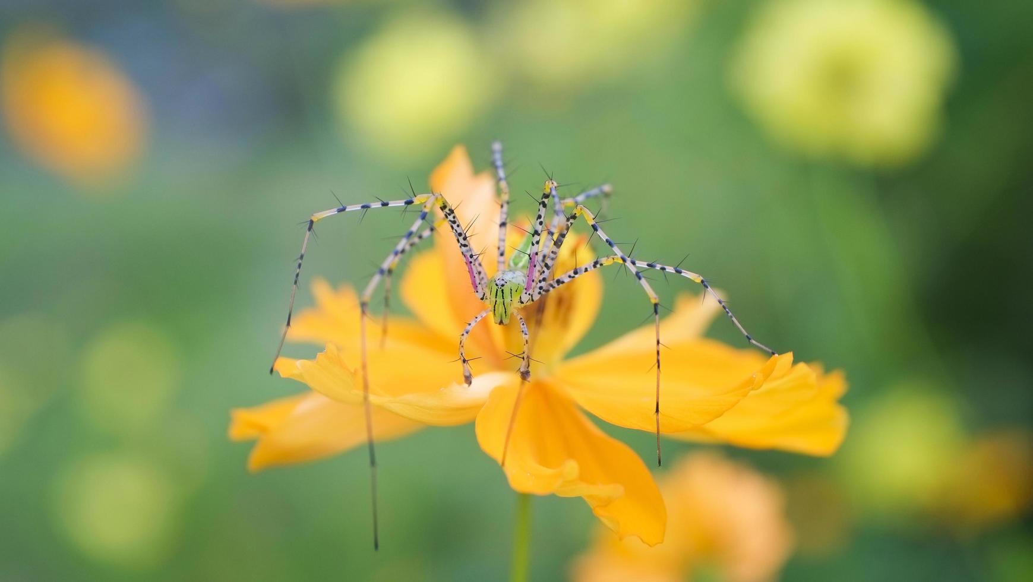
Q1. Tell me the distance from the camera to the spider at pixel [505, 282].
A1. 0.121 meters.

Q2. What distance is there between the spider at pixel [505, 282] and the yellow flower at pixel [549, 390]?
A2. 0.011 meters.

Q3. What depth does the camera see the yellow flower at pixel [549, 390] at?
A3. 0.119 meters.

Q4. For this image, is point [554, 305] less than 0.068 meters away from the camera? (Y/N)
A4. N.

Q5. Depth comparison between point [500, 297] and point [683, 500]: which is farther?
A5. Point [683, 500].

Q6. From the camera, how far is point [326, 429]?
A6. 0.110 meters.

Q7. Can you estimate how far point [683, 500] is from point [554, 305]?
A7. 0.049 meters.

